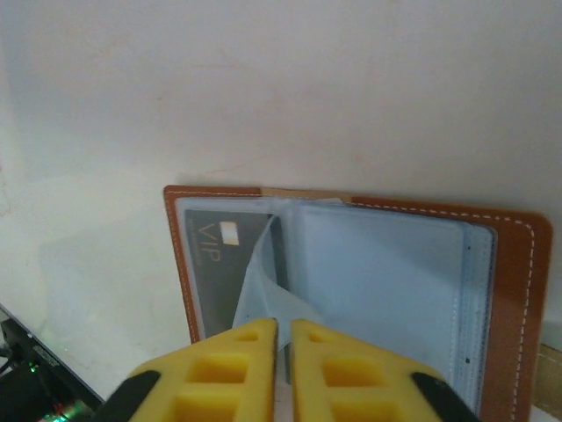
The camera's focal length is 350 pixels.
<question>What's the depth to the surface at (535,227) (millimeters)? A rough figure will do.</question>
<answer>95 millimeters</answer>
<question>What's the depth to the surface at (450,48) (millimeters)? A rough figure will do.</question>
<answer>99 millimeters</answer>
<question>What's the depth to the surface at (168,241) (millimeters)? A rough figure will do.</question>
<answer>199 millimeters</answer>
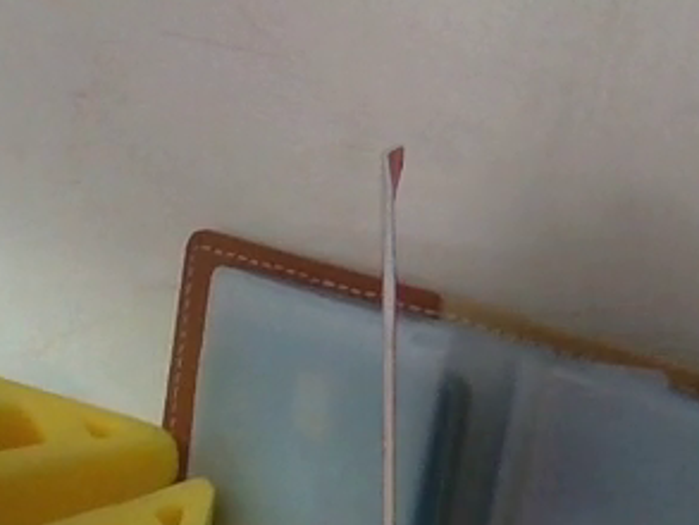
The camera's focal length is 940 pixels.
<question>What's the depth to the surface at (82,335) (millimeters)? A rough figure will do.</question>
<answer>202 millimeters</answer>
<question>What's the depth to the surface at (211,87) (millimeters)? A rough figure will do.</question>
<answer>179 millimeters</answer>
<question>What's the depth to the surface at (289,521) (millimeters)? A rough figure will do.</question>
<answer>165 millimeters</answer>
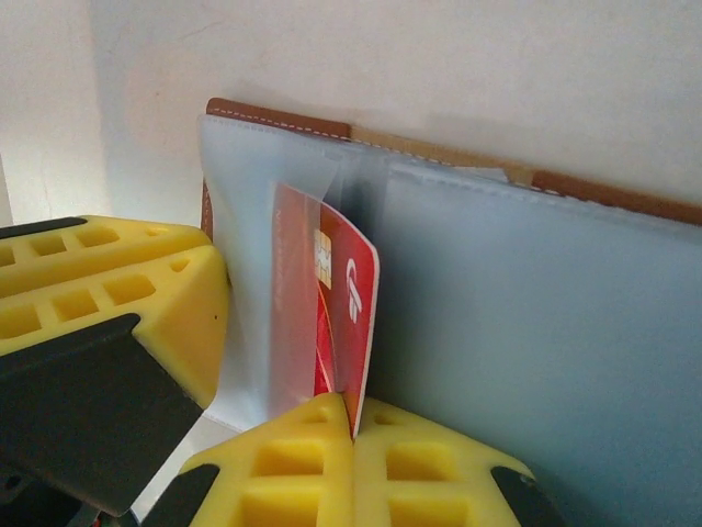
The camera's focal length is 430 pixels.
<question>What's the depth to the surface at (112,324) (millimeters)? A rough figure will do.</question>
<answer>90 millimeters</answer>
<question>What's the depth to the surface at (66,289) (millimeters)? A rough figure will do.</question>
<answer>98 millimeters</answer>
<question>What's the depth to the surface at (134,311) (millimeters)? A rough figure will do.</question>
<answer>95 millimeters</answer>
